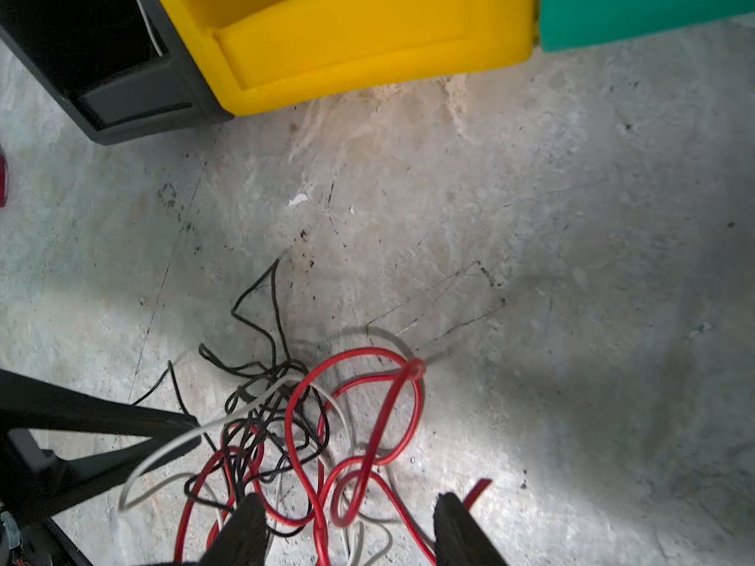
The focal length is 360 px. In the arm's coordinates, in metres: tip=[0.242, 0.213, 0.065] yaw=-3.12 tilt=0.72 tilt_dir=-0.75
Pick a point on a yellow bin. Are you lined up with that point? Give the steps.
Yellow bin: pixel (281, 46)
Spot straight below the gripper: (423, 441)
Gap right in the image ≈ -0.034 m
Gap up in the image ≈ 0.136 m
Image right, in the arm's axes = (cos(yaw), sin(yaw)) = (cos(-3.12), sin(-3.12)) = (-1.000, -0.022)
Image up, in the arm's axes = (-sin(yaw), cos(yaw)) = (0.022, -1.000)
Move = gap right × image right + gap up × image up = -0.034 × (-1.000, -0.022) + 0.136 × (0.022, -1.000) = (0.037, -0.135) m
New position = tip + move = (0.242, 0.213) + (0.037, -0.135) = (0.279, 0.078) m
Distance to move = √(0.037² + (-0.135)²) = 0.140 m
Lined up (within 0.02 m)? 0.140 ≥ 0.02, so no
